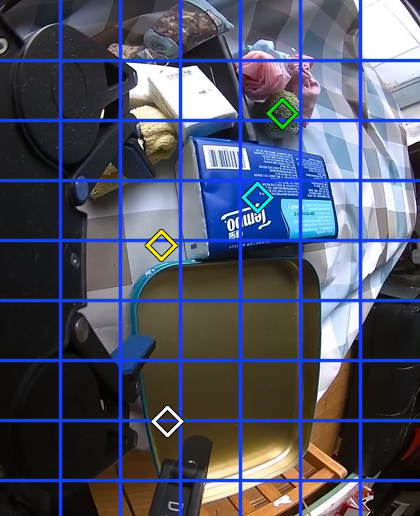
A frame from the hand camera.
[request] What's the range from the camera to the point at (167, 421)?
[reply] roughly 8.2 in
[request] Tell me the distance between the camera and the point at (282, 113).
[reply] roughly 8.7 in
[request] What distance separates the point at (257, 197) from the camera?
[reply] roughly 7.4 in
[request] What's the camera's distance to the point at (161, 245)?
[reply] roughly 8.5 in
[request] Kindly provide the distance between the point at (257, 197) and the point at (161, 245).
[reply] roughly 3.8 in
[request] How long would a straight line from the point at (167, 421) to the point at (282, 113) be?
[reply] roughly 13.9 in
